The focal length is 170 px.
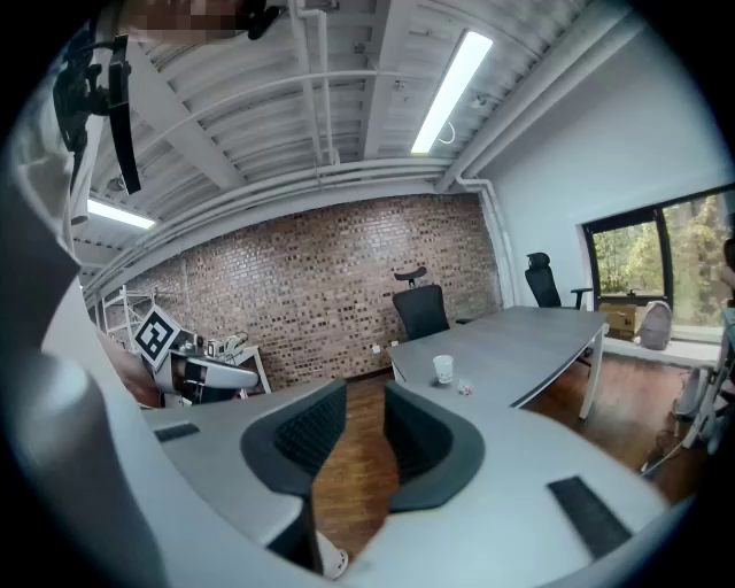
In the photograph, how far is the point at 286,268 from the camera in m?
2.161

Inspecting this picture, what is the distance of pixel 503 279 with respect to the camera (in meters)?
2.175

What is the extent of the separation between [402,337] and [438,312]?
800 millimetres

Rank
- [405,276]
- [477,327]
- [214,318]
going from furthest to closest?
[214,318], [405,276], [477,327]

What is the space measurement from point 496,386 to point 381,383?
184.4 centimetres

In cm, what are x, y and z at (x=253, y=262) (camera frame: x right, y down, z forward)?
(-153.9, -44.7, 211.7)

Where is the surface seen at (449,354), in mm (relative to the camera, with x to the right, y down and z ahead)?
(453, 319, 843)

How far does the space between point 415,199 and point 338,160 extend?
4.045ft

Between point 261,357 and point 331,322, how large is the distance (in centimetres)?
114.3

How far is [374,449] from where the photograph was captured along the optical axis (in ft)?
3.560

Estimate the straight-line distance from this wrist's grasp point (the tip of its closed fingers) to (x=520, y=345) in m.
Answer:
0.985

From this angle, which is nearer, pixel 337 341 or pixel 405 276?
pixel 405 276

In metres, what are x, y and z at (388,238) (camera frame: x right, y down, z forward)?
(0.324, -0.774, 2.283)

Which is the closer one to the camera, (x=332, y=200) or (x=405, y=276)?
(x=405, y=276)

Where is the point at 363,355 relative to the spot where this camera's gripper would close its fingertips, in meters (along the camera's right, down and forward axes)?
(-0.014, 0.766, 2.145)

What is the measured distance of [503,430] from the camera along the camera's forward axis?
0.310 m

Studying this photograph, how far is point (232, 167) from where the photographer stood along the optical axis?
1.461m

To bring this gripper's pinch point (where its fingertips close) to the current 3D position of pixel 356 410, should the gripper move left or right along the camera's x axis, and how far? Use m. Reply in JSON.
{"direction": "left", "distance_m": 0.083}

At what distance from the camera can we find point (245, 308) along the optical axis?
2113mm

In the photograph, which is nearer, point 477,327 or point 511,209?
point 477,327

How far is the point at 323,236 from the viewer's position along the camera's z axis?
7.218ft

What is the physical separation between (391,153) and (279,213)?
1.728 meters

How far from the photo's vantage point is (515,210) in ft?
6.035

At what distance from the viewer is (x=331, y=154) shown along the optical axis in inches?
62.59

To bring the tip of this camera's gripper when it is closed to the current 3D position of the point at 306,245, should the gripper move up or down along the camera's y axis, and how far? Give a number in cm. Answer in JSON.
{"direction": "up", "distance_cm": 71.3}

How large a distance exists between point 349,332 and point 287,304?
2.951ft

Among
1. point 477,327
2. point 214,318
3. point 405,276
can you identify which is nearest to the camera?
point 477,327
